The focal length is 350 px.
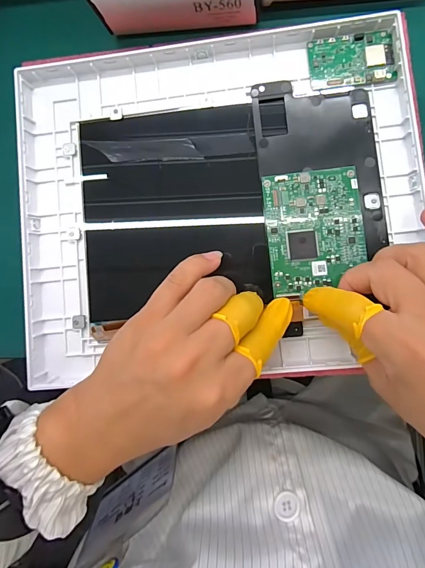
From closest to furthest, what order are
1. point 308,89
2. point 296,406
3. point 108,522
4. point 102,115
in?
1. point 308,89
2. point 102,115
3. point 108,522
4. point 296,406

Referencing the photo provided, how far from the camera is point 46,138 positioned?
297 millimetres

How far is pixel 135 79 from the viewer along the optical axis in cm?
27.0

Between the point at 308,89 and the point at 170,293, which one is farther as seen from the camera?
the point at 308,89

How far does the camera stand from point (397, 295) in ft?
0.657

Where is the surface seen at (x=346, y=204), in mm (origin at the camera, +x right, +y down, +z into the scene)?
(100, -60, 245)

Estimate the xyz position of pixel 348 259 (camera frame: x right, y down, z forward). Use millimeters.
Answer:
(100, -20, 248)

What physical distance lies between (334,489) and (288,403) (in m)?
0.110

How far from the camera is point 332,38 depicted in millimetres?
238

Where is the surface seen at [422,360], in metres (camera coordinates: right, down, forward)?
(0.110, 0.038, 0.182)

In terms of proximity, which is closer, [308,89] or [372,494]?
[308,89]

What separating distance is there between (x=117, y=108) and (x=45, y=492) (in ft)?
0.861

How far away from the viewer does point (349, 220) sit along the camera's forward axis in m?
0.245

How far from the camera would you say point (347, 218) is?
0.803ft

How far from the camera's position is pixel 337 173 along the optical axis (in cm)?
24.3

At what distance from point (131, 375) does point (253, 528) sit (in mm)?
168

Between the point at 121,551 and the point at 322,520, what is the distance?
0.492ft

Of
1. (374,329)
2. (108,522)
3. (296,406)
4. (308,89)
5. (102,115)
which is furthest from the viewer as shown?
(296,406)

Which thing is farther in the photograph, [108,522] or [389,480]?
[108,522]

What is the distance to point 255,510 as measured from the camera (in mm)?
295

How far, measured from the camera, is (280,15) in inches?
9.90

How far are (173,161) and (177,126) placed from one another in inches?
8.56

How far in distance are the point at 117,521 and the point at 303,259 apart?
270 millimetres
